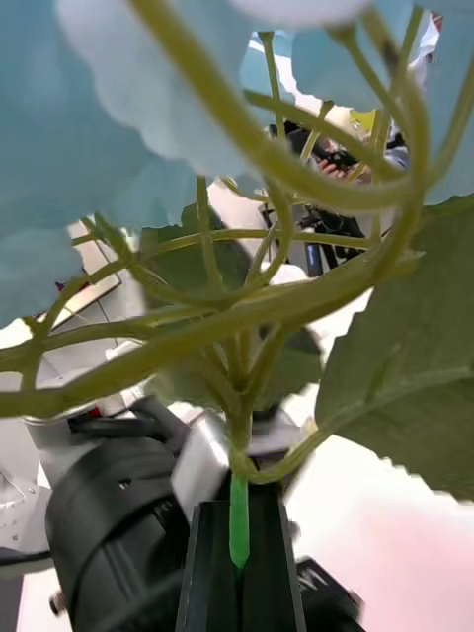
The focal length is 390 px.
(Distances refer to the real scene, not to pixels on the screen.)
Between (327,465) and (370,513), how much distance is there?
3.10 inches

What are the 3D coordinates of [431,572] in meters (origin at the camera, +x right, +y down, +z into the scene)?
(0.154, 0.198, 0.298)

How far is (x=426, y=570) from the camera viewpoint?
0.301m

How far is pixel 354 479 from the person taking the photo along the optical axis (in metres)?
0.402

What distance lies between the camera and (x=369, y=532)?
34.7 centimetres

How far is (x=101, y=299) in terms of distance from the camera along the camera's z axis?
7.130ft

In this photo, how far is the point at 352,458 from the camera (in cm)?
42.7

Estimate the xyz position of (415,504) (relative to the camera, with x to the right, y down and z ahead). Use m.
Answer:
(0.166, 0.170, 0.349)

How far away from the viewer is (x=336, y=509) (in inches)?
15.11

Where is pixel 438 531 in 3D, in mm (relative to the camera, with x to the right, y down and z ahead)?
(172, 179, 320)

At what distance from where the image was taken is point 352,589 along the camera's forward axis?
31.6 cm

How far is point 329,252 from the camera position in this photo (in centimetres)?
119.9

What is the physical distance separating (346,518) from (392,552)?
53mm

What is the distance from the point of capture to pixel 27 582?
1.686ft
